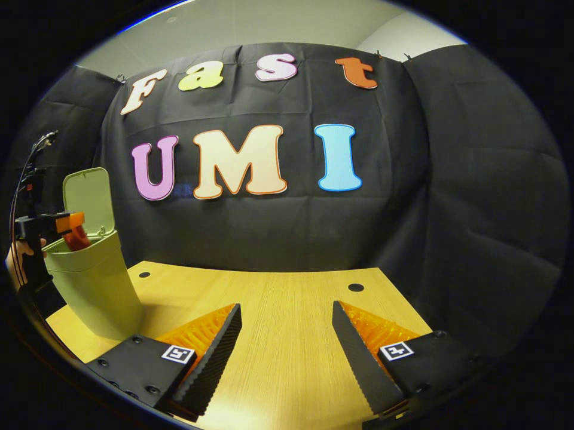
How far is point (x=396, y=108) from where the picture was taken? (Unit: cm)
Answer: 65.9 centimetres.
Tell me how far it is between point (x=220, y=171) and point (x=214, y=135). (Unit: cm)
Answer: 17.6 centimetres.
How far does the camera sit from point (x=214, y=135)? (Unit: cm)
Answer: 68.4 centimetres.
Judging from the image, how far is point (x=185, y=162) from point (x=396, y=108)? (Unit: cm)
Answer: 99.8 centimetres.
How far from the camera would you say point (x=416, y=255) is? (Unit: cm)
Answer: 72.9 centimetres.
